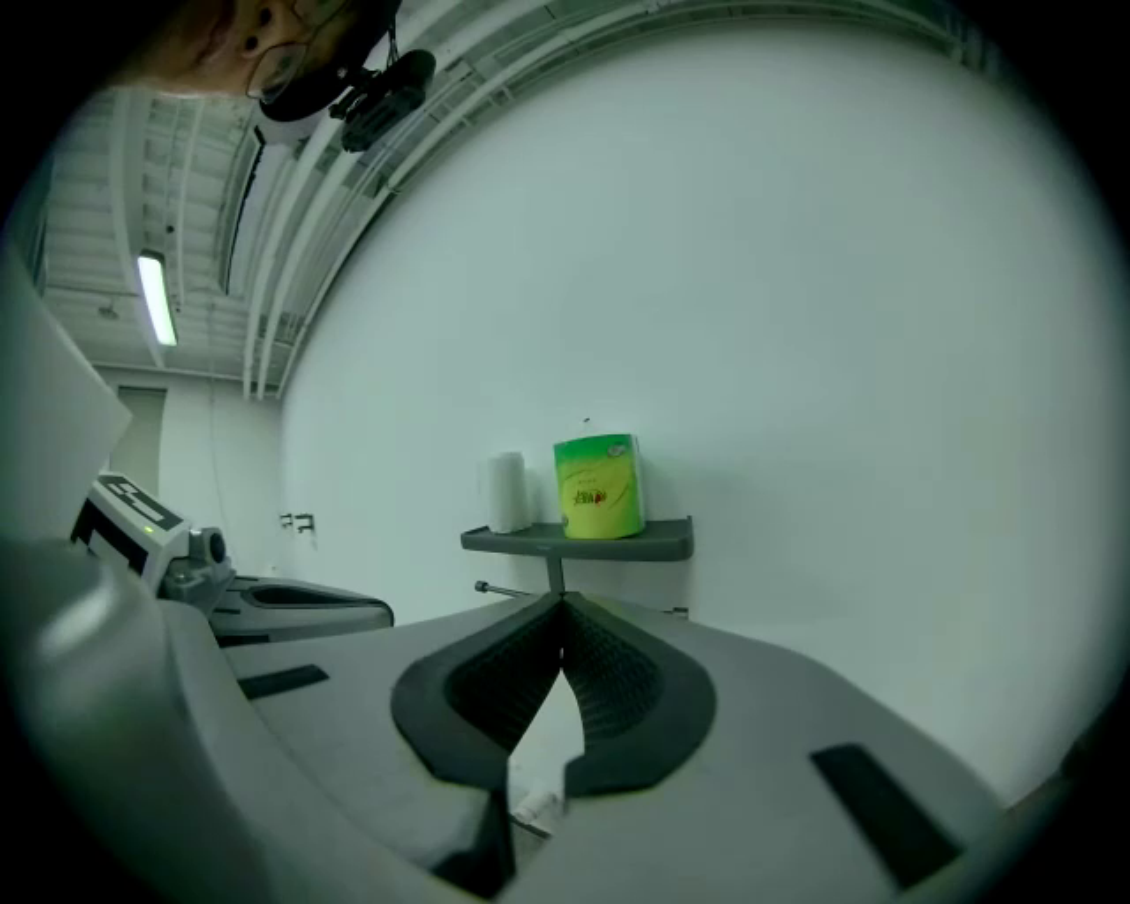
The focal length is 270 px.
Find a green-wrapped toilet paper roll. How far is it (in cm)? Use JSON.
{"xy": [597, 468], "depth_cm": 25.4}
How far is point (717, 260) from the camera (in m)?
0.27
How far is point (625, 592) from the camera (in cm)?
32.1
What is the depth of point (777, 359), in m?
0.24
